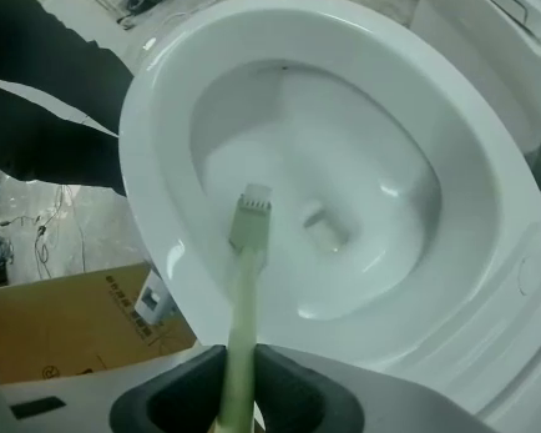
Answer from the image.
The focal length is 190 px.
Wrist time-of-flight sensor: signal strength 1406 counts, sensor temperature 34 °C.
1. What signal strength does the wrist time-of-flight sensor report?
The wrist time-of-flight sensor reports a signal strength of 1406 counts.
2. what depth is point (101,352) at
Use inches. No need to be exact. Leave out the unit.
10
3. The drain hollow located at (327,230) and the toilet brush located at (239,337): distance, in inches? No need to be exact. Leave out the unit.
14
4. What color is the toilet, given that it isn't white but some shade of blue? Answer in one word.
White
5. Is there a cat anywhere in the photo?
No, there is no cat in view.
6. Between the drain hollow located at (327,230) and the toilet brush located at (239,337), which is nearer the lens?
toilet brush
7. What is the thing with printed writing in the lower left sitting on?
The floor
